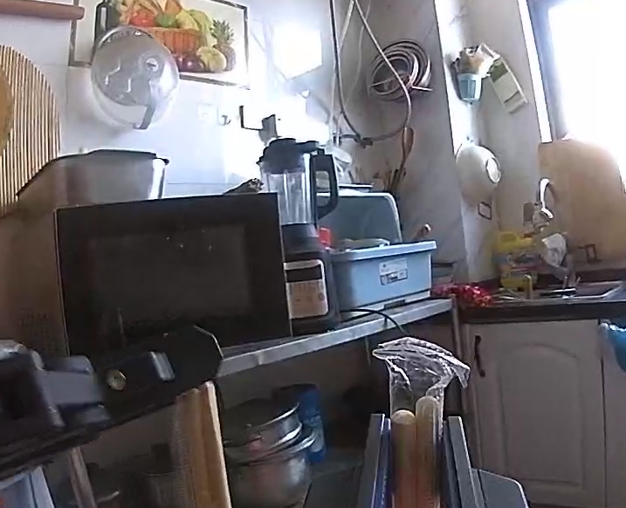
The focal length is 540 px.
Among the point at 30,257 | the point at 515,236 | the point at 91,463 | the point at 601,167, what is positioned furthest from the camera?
the point at 515,236

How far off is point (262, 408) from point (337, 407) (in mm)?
449

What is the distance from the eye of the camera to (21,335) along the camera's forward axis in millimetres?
996

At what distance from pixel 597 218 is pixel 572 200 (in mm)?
116

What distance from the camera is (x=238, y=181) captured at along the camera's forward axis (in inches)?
59.98

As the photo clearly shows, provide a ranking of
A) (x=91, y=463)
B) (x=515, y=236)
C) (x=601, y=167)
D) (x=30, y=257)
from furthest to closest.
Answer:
1. (x=515, y=236)
2. (x=601, y=167)
3. (x=91, y=463)
4. (x=30, y=257)

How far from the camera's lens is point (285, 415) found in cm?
104.1

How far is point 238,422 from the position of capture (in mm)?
1093

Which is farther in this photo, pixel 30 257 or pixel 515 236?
pixel 515 236

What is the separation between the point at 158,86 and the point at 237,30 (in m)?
0.440

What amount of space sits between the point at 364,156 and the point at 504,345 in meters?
0.849

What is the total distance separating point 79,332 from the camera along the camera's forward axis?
31.20 inches

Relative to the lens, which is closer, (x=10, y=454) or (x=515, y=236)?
(x=10, y=454)

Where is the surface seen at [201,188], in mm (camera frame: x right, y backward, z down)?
(-305, -1428, -179)

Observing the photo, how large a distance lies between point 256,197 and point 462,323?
35.43 inches

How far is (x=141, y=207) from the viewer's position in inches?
33.32

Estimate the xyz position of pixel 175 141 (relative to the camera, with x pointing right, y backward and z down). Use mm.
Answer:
(-371, -1380, -299)

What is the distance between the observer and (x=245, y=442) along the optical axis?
3.277ft

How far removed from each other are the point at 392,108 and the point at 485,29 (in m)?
0.610

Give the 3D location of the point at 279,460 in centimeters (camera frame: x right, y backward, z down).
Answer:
(-7.6, -101.5, 40.7)

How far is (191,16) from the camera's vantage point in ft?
4.727

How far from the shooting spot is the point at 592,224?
174.3 centimetres

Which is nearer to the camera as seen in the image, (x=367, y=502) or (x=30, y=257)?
(x=367, y=502)
